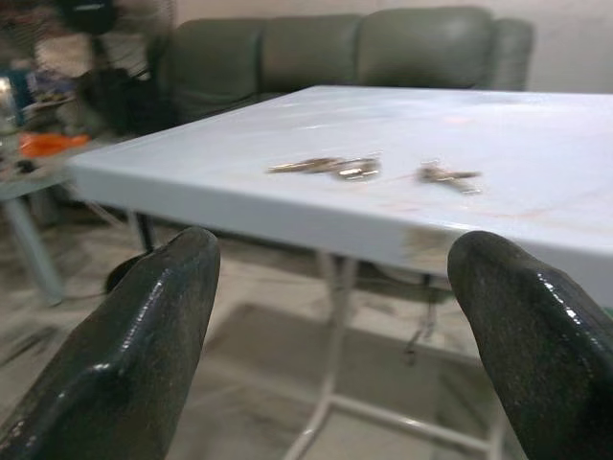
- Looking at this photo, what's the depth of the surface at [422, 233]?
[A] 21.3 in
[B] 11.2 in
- [B] 11.2 in
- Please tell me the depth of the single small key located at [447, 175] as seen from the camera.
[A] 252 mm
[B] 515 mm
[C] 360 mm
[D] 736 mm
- [C] 360 mm
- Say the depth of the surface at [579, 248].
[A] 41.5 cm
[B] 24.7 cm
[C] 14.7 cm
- [B] 24.7 cm
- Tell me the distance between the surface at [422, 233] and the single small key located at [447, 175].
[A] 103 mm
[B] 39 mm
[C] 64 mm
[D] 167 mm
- [A] 103 mm
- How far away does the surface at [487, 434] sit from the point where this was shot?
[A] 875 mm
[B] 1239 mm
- [A] 875 mm
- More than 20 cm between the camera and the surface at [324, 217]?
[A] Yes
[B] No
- [A] Yes
